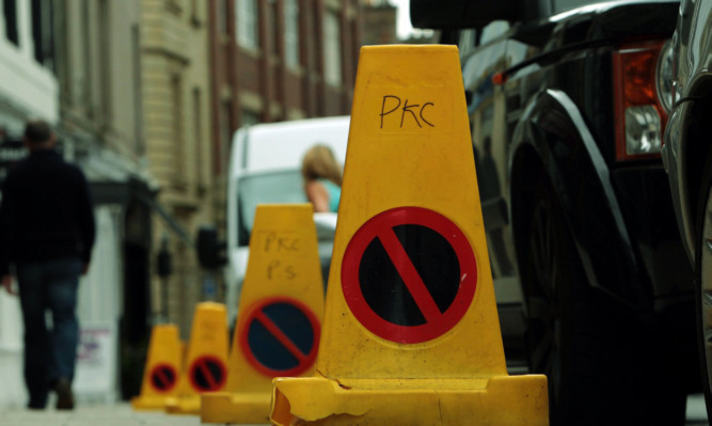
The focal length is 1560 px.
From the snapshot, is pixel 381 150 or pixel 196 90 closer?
pixel 381 150

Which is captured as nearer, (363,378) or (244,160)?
(363,378)

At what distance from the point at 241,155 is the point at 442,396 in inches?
428

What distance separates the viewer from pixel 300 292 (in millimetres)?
6969

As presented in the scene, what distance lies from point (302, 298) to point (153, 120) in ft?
89.3

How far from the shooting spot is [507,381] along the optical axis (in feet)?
14.3

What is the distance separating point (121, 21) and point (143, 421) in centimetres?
2316

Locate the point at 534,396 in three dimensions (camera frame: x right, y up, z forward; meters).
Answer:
(0.50, -0.52, 4.39)

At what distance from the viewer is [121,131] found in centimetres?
2981

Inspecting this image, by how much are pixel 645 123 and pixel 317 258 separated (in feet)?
8.30

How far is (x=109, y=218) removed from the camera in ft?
91.5

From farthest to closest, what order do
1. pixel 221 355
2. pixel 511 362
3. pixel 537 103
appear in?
1. pixel 221 355
2. pixel 511 362
3. pixel 537 103

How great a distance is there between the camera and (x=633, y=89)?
480cm

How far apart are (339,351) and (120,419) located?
147 inches

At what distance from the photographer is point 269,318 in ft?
22.9

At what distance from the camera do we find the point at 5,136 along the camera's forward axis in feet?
55.2

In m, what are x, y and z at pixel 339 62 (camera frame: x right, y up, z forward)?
(-0.51, 4.75, 49.31)

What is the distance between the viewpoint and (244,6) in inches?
1598

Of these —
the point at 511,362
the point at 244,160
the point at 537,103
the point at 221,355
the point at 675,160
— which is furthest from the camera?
the point at 244,160

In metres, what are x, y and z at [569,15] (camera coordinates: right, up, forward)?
(0.70, 0.65, 5.11)

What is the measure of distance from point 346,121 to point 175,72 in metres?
20.4

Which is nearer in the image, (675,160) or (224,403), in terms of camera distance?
(675,160)

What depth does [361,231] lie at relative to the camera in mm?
4570
